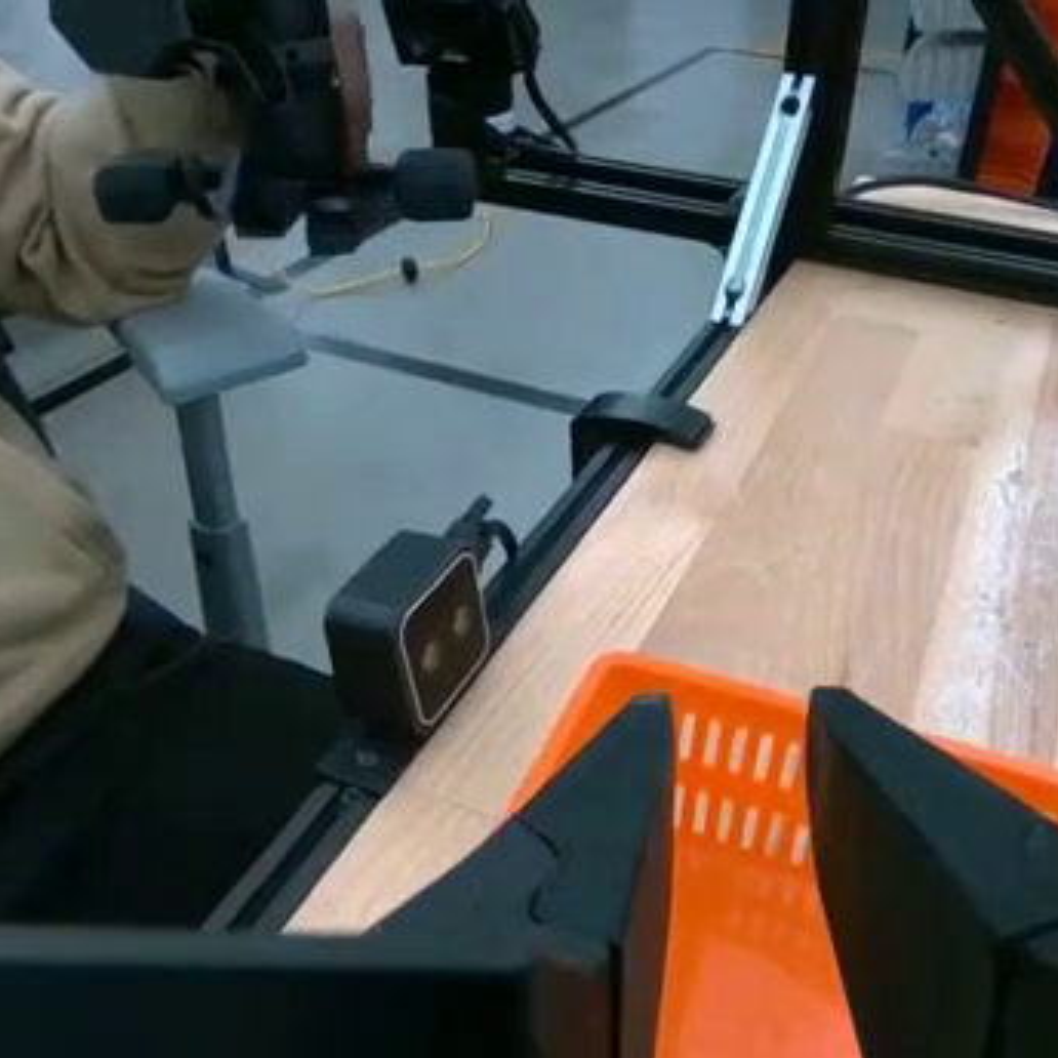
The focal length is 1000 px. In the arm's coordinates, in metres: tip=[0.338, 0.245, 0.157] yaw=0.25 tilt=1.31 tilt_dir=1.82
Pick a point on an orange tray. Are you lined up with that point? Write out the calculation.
Orange tray: pixel (758, 1034)
Going straight down, the gripper lands: below the picture
Offset right in the picture ≈ 0.017 m
Offset up in the picture ≈ 0.051 m
Picture right, in the arm's axes = (cos(yaw), sin(yaw)) = (cos(0.25), sin(0.25)) = (0.969, 0.247)
Picture up, in the arm's axes = (-sin(yaw), cos(yaw)) = (-0.247, 0.969)
Move = offset right · picture right + offset up · picture up = 0.017 · (0.969, 0.247) + 0.051 · (-0.247, 0.969) = (0.004, 0.054) m
Goal = tip + move = (0.338, 0.245) + (0.004, 0.054) = (0.342, 0.299) m
Length of the move = √(0.004² + 0.054²) = 0.054 m
Lined up (within 0.02 m)? 0.054 ≥ 0.02, so no
